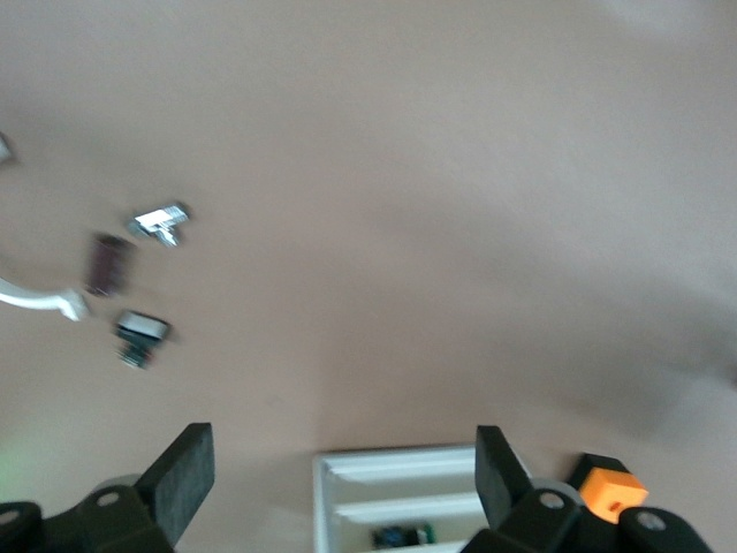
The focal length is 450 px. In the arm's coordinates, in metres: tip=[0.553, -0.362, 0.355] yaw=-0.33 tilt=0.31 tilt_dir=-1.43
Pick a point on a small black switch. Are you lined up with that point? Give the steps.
Small black switch: at (141, 334)
Spot straight below the gripper: (315, 224)
Offset right in the picture ≈ -0.201 m
Offset up in the picture ≈ -0.109 m
Picture right, in the arm's axes = (cos(yaw), sin(yaw)) = (cos(-0.33), sin(-0.33)) = (0.946, -0.324)
Picture up, in the arm's axes = (-sin(yaw), cos(yaw)) = (0.324, 0.946)
Move = offset right * picture right + offset up * picture up = -0.201 * (0.946, -0.324) + (-0.109) * (0.324, 0.946) = (-0.225, -0.038) m
Target = tip + move = (0.553, -0.362) + (-0.225, -0.038) = (0.328, -0.400) m
Distance to move = sqrt((-0.225)^2 + (-0.038)^2) = 0.228 m
Lined up (within 0.02 m)? 0.228 >= 0.02, so no
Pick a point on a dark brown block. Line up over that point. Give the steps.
Dark brown block: at (107, 264)
Spot straight below the gripper: (315, 224)
Offset right in the picture ≈ -0.219 m
Offset up in the picture ≈ -0.026 m
Picture right, in the arm's axes = (cos(yaw), sin(yaw)) = (cos(-0.33), sin(-0.33)) = (0.946, -0.324)
Picture up, in the arm's axes = (-sin(yaw), cos(yaw)) = (0.324, 0.946)
Move = offset right * picture right + offset up * picture up = -0.219 * (0.946, -0.324) + (-0.026) * (0.324, 0.946) = (-0.216, 0.046) m
Target = tip + move = (0.553, -0.362) + (-0.216, 0.046) = (0.337, -0.316) m
Distance to move = sqrt((-0.216)^2 + 0.046^2) = 0.221 m
Lined up before moving (within 0.02 m)? 0.221 >= 0.02, so no
